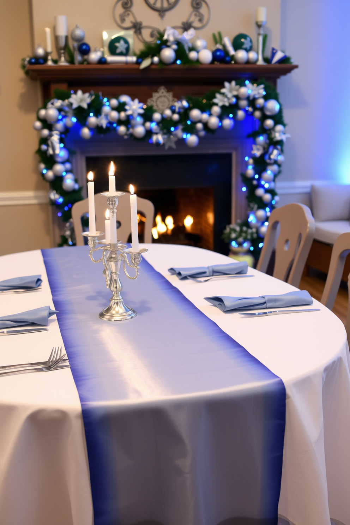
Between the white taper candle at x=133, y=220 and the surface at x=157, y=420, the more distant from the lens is the white taper candle at x=133, y=220.
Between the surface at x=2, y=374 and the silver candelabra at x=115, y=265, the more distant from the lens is the silver candelabra at x=115, y=265.
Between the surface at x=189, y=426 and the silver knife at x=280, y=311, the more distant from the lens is the silver knife at x=280, y=311.
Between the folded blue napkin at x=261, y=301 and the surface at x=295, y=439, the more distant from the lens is the folded blue napkin at x=261, y=301.
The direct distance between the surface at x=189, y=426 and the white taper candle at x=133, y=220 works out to 0.429 m.
